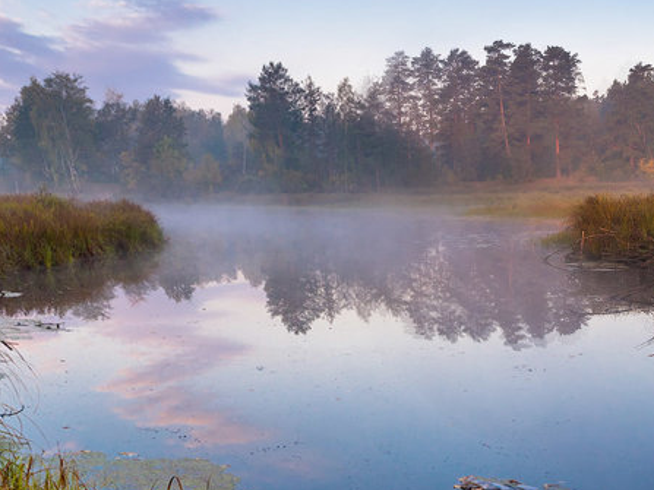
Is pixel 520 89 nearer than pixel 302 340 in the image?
No

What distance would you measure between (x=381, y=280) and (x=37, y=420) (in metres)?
7.96

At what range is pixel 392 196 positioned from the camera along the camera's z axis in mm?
47857

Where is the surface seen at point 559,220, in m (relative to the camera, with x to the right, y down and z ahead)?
(8.26, -0.86, 25.52)

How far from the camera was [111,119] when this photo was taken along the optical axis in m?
67.9

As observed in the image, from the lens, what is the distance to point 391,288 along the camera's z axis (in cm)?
1150

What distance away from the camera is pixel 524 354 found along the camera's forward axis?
265 inches

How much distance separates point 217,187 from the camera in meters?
60.4

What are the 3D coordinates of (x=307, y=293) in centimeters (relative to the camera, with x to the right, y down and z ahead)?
(-27, 76, 1138)

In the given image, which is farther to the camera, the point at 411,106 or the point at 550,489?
the point at 411,106

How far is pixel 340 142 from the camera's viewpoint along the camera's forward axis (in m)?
53.2

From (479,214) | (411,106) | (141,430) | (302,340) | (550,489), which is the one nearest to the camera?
(550,489)

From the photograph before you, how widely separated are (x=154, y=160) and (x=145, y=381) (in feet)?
182

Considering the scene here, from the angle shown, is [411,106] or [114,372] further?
[411,106]

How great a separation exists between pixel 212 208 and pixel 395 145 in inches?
528

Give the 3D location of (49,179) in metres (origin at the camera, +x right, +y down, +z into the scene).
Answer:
(-23.91, -5.56, 65.85)

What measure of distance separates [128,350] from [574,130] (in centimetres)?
4657

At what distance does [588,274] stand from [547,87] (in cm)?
3954

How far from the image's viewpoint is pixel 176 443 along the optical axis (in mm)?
4665

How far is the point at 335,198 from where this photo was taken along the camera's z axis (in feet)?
160

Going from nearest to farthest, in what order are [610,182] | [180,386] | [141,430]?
[141,430] → [180,386] → [610,182]

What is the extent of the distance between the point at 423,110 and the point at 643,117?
15.8 meters

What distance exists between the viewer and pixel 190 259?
54.9ft
